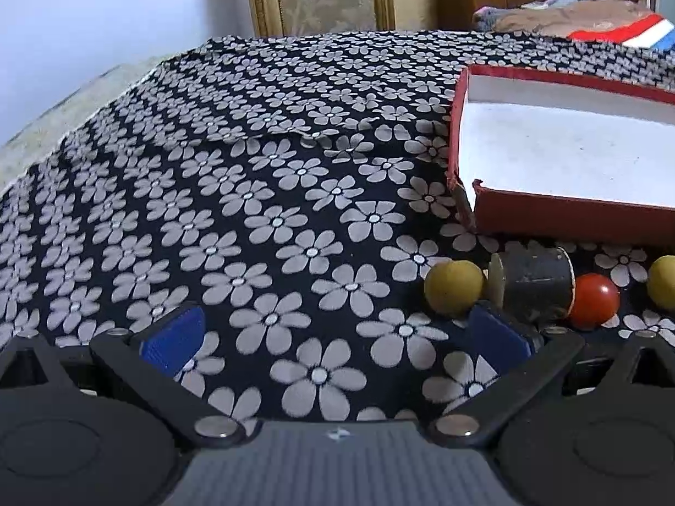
How broad is the yellow-green fruit at pixel [453, 286]? In inches, please.
1.0 in.
Straight-line distance, the red tomato at pixel [596, 296] to the yellow-green fruit at pixel [453, 286]? In inches, please.
2.8 in.
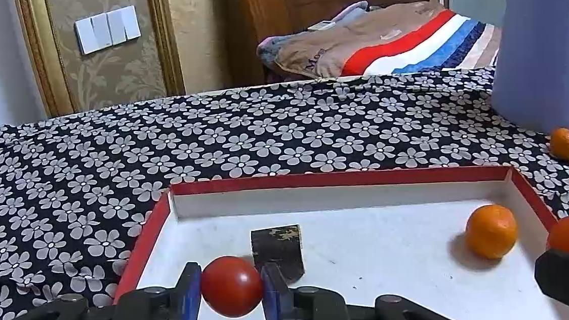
How broad is the red tomato at pixel [230, 281]? In inches, please.
0.9 in.
Straight-line distance, the red tomato at pixel [230, 281] to the red-rimmed white tray at pixel [379, 233]? In inches, please.
7.5 in.
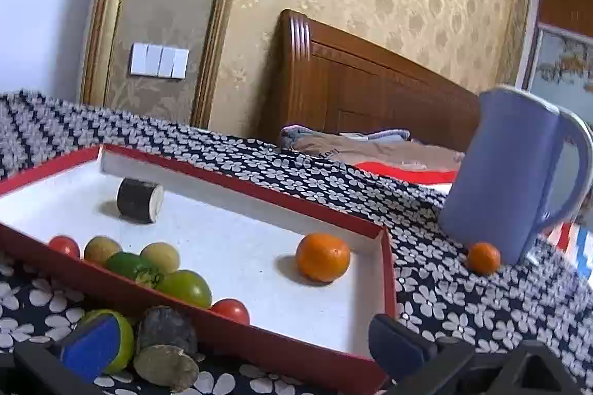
How broad is the small orange at pixel [322, 256]? In inches, please.
1.7 in.
Straight-line distance, the small orange at pixel [322, 256] to the tall blue jug at pixel [498, 200]? In inches, please.
12.5 in.
